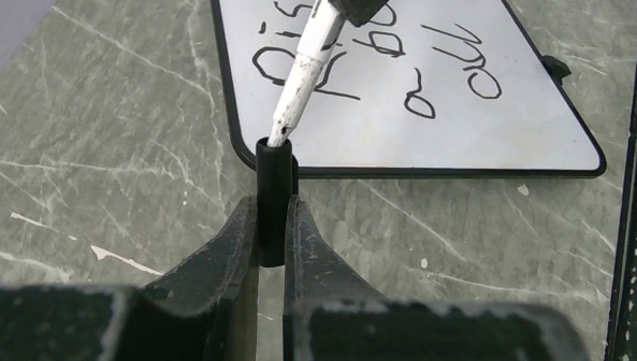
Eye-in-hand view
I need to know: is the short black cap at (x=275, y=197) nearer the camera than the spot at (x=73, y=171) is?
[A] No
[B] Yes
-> B
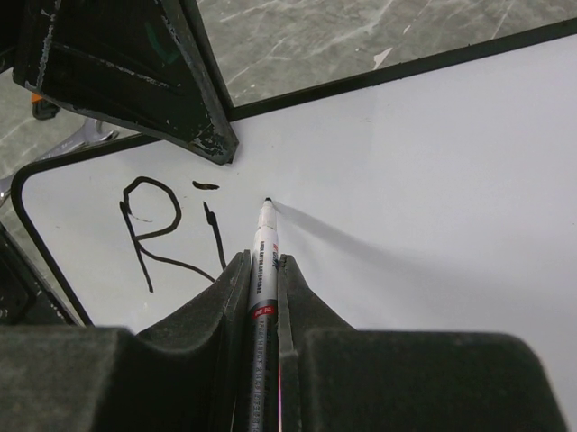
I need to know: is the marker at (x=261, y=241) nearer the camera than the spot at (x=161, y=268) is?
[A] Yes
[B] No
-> A
